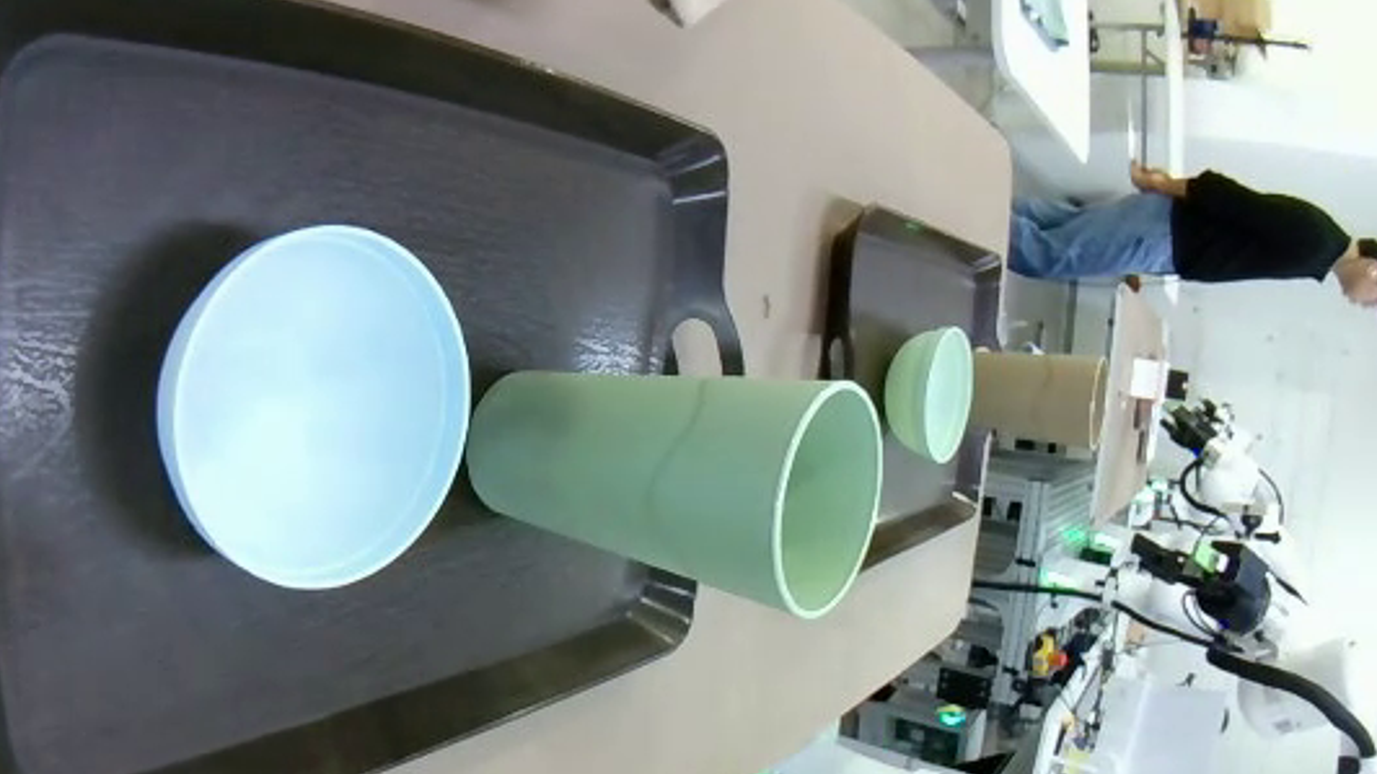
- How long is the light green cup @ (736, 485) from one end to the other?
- ~17.2 cm.
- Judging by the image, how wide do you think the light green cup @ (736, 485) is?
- ~7.2 cm.
